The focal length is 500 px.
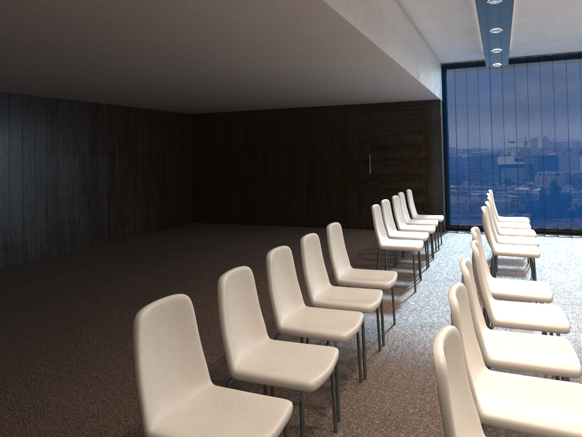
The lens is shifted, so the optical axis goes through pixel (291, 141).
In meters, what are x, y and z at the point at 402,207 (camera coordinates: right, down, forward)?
(1.62, 0.97, 7.26)

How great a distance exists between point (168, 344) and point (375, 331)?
250cm

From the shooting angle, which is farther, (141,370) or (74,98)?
(74,98)

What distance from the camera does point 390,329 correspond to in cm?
424

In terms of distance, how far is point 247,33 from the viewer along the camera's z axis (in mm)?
3938

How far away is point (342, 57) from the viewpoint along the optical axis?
501cm

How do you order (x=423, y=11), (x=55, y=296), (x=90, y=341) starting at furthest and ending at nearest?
(x=423, y=11) → (x=55, y=296) → (x=90, y=341)

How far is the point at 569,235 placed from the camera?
8.57 metres

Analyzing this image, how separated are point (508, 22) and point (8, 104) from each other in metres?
6.69

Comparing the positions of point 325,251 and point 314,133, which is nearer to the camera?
point 325,251

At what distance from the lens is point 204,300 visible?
5181 millimetres

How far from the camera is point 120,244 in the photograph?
859 centimetres

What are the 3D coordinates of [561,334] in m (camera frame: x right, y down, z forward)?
(2.20, 1.56, 4.04)

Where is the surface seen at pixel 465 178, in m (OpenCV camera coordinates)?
(3.24, 0.69, 9.26)

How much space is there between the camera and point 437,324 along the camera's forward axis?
434 centimetres

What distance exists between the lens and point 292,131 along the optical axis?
34.0ft

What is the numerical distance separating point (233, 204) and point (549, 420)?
925cm

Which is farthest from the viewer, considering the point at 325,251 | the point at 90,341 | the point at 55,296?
the point at 325,251

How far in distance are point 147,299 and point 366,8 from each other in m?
3.68

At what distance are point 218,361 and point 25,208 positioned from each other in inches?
197

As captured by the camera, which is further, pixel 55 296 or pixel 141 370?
pixel 55 296

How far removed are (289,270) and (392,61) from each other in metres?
2.78

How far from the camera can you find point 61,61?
4886 millimetres
